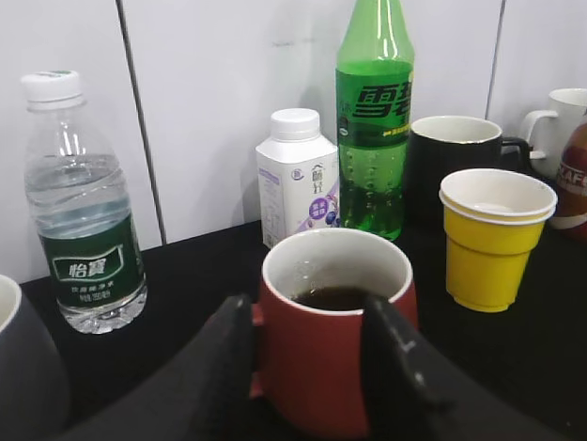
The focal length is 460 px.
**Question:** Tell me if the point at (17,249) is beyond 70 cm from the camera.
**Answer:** no

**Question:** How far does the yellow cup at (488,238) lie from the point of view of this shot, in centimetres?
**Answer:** 30.1 cm

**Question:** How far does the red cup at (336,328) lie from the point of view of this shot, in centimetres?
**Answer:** 21.5 cm

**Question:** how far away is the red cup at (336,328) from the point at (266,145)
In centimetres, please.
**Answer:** 19.4 cm

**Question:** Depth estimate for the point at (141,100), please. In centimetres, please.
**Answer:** 36.4 cm

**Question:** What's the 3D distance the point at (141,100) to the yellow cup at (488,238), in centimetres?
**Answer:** 27.6 cm

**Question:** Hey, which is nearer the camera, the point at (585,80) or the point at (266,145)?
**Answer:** the point at (266,145)

